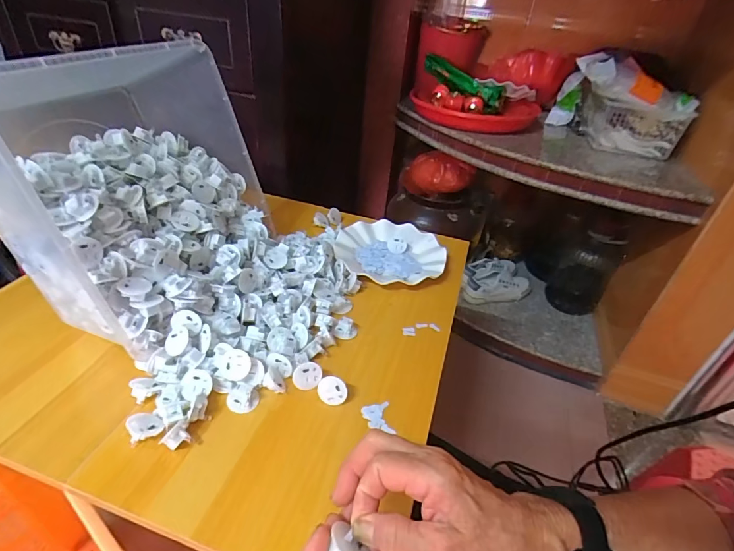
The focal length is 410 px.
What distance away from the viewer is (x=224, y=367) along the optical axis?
0.442 m

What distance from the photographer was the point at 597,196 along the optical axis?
0.872 m

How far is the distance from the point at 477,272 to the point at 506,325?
0.197 metres

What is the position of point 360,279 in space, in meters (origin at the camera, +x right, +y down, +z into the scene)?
(-0.011, 0.006, 0.616)

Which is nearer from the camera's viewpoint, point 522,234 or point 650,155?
point 650,155

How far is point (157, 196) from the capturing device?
50.1cm

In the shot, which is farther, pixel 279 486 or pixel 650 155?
pixel 650 155

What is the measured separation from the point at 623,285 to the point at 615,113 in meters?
0.463

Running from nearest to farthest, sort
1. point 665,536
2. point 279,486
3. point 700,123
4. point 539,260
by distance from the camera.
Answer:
1. point 665,536
2. point 279,486
3. point 700,123
4. point 539,260

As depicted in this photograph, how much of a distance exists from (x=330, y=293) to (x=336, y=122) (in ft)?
3.014

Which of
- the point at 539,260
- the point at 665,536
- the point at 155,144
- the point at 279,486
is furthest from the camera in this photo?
the point at 539,260

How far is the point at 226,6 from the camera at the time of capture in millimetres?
747

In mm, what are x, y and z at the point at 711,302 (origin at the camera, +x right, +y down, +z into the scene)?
(768, 61, 903)

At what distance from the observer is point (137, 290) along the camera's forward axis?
0.435 meters

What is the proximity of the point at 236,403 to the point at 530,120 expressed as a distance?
99.6 cm

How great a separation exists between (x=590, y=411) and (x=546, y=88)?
92.4 centimetres

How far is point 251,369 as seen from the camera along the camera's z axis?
45.5 cm

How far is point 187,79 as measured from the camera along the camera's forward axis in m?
0.554

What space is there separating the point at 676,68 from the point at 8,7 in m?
1.699

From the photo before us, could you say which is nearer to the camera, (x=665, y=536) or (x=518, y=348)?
(x=665, y=536)

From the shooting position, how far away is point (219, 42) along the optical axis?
2.656 feet

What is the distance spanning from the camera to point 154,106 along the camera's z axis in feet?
1.985

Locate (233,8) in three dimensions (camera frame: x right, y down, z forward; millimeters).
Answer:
(-246, -492, 749)
